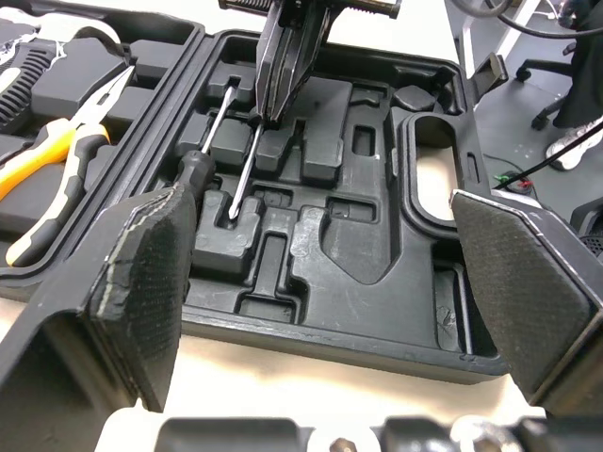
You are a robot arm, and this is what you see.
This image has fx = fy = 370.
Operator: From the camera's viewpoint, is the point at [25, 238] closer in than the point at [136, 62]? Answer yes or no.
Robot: Yes
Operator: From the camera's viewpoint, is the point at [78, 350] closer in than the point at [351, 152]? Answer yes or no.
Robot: Yes
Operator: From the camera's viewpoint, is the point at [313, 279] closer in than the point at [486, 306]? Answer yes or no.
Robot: No
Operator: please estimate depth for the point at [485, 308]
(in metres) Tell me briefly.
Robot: Maybe 0.084 m.
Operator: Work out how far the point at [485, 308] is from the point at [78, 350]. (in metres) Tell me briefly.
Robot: I get 0.082 m.
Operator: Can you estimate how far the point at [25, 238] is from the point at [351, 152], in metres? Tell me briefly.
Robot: Approximately 0.183 m.
